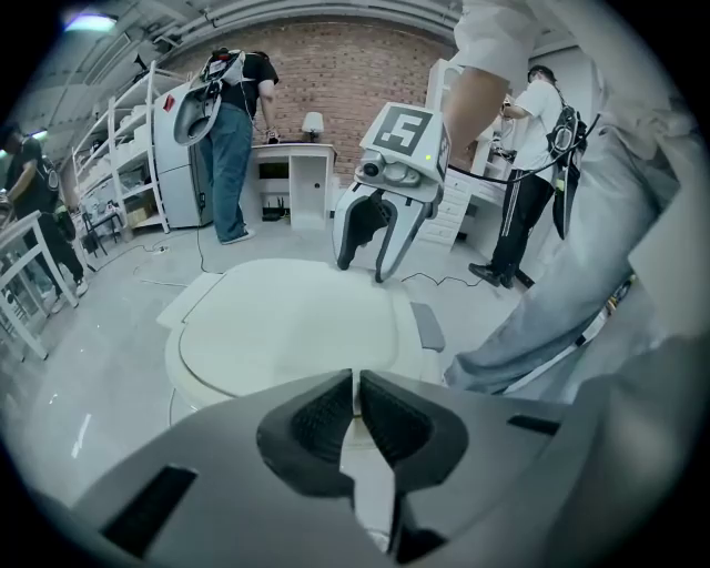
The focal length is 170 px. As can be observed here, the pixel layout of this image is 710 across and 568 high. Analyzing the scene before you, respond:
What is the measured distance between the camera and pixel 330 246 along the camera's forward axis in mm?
1248

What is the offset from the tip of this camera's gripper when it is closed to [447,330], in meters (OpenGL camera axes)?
(0.430, -0.147, -0.583)

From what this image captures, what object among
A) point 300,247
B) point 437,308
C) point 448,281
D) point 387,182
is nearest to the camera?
point 387,182

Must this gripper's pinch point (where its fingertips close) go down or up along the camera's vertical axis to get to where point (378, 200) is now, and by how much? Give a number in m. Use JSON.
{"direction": "up", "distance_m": 0.161}

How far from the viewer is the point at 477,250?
170.4 centimetres

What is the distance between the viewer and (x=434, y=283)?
99.1 cm

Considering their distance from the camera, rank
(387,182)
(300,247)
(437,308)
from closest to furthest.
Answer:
(387,182) < (437,308) < (300,247)

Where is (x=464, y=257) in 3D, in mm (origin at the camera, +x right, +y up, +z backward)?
(1088, 277, -1431)

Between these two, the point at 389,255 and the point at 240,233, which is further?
the point at 240,233

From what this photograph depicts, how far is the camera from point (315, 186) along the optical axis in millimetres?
1642

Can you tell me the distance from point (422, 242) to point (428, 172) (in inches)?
59.38

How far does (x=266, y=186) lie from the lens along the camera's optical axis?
1604 mm

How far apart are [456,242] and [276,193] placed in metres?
2.202

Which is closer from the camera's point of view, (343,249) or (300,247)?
(343,249)

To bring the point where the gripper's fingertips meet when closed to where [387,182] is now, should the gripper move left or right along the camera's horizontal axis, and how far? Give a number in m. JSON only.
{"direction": "right", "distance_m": 0.032}

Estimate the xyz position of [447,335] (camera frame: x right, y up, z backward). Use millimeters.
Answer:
(424, -219, -667)

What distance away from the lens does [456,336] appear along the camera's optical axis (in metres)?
0.663

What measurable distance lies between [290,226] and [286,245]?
458mm

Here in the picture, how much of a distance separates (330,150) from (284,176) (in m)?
0.742

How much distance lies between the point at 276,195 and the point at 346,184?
2.707 ft

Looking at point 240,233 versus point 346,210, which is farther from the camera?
point 240,233

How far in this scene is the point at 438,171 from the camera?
0.446 feet

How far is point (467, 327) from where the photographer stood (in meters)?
0.711

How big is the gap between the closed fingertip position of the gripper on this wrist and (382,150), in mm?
200

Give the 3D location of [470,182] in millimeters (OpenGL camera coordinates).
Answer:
(1021, 896, -1119)

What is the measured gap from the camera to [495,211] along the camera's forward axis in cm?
144.1

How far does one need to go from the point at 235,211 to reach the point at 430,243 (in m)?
1.689
